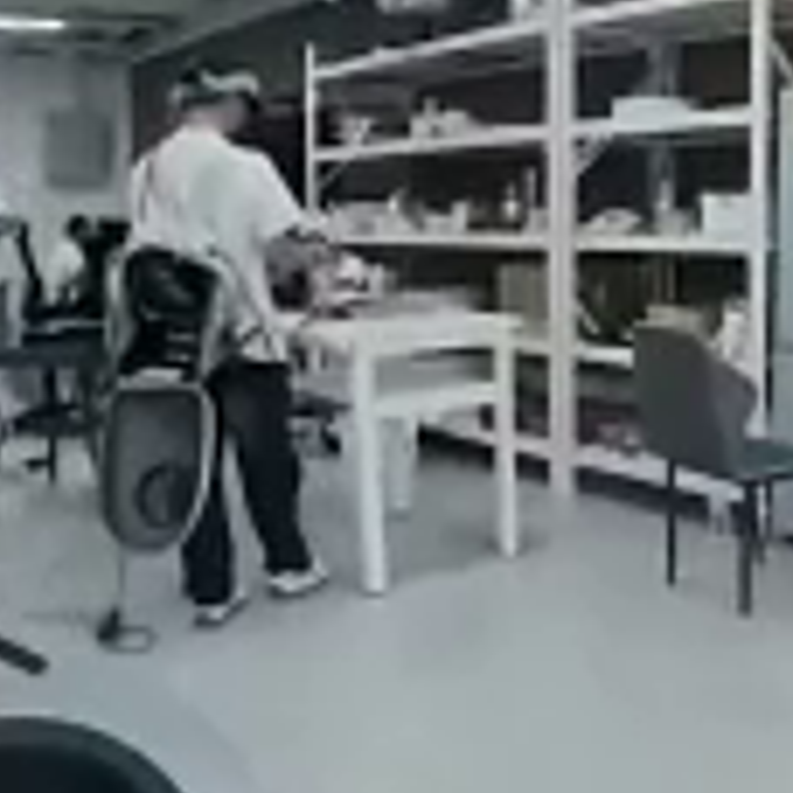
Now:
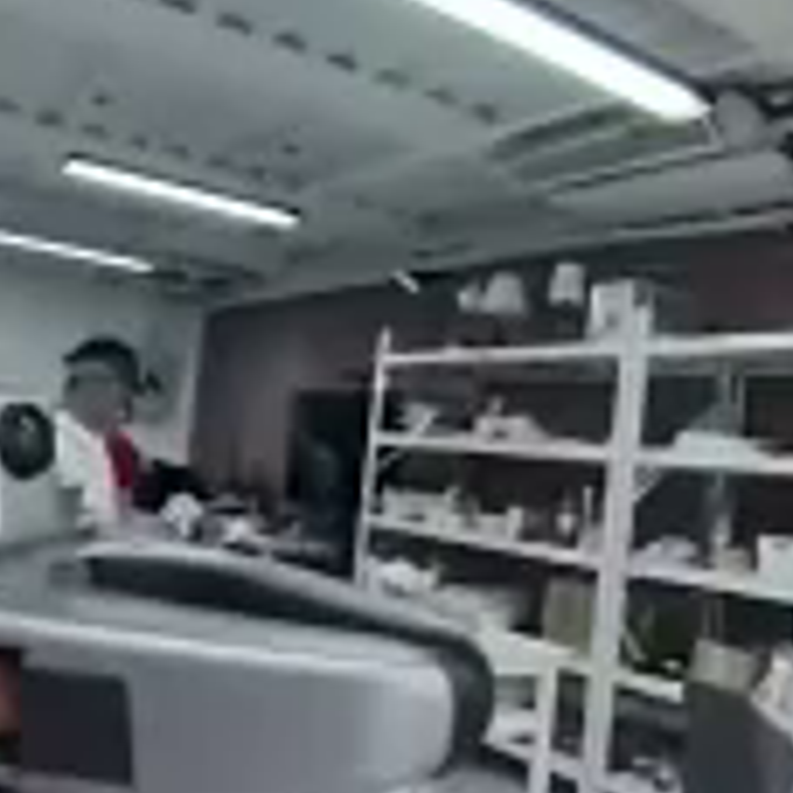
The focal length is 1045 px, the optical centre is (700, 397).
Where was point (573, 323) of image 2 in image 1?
[496, 7]
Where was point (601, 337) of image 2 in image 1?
[526, 16]
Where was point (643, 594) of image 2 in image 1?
[593, 267]
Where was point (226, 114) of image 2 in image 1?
out of view
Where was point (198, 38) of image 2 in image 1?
out of view
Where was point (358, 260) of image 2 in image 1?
out of view
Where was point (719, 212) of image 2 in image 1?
out of view
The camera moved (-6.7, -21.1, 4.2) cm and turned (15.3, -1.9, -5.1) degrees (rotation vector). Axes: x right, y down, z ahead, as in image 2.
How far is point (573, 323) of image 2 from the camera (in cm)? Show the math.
In image 1: (496, 7)
Lens distortion: too large to triangulate
Depth by eye ≈ 471.7 cm
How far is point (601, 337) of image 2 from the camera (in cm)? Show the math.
In image 1: (526, 16)
Lens distortion: too large to triangulate
Depth by eye ≈ 441.6 cm
